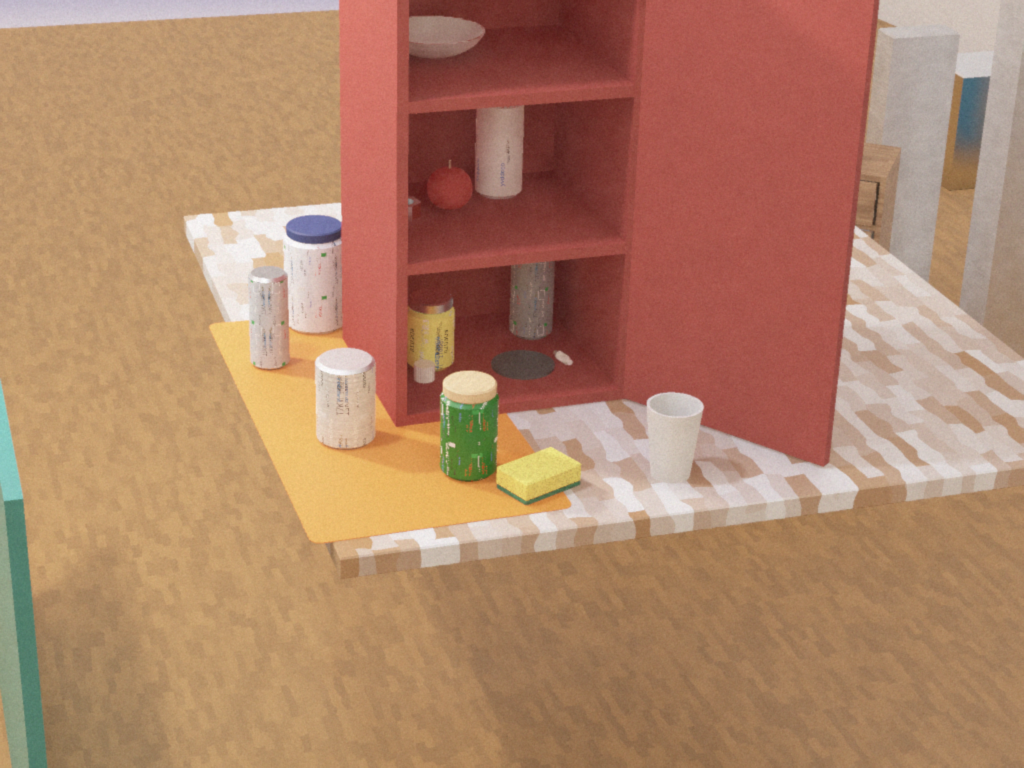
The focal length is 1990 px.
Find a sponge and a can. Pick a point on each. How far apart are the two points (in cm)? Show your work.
Sponge: at (538, 476), depth ~ 238.1 cm
Can: at (345, 398), depth ~ 245.7 cm
Gap in the image plane ~ 25.4 cm
Depth gap = 245.7 - 238.1 = 7.6 cm
Straight-line distance = sqrt(gap in the image plane**2 + depth gap**2) = sqrt(25.4**2 + 7.6**2) = 26.5 cm
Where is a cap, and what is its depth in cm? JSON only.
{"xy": [424, 371], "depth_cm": 263.2}
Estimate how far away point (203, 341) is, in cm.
451.0
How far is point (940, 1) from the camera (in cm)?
683.6
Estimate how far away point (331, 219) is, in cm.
279.1
